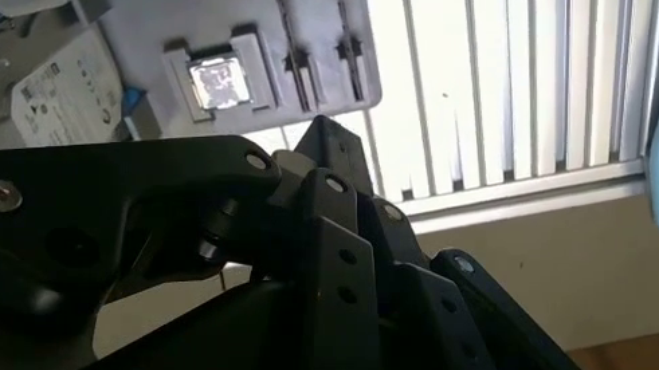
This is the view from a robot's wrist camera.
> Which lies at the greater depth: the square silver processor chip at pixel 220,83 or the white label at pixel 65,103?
The farther one is the square silver processor chip.
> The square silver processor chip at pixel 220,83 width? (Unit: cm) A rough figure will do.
Approximately 3 centimetres.
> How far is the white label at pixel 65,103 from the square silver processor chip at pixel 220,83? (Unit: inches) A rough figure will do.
Roughly 4 inches.
